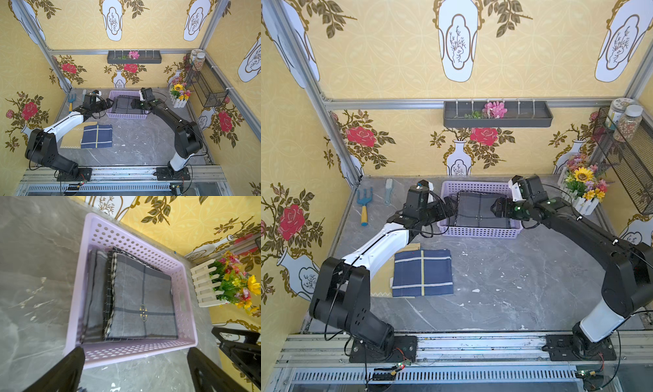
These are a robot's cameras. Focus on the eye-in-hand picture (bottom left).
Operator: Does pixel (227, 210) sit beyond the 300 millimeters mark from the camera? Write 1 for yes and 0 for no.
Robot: 1
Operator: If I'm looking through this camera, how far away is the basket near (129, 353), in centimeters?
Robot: The camera is 20.2 centimeters from the basket near (129, 353).
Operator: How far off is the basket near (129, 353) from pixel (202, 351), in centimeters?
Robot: They're about 44.3 centimeters apart.
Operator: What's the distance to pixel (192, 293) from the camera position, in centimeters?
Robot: It's roughly 54.8 centimeters from the lens.
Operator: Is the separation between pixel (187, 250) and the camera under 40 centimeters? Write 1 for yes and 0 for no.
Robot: 0
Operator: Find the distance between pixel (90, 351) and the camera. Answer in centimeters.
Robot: That's 19.6 centimeters.
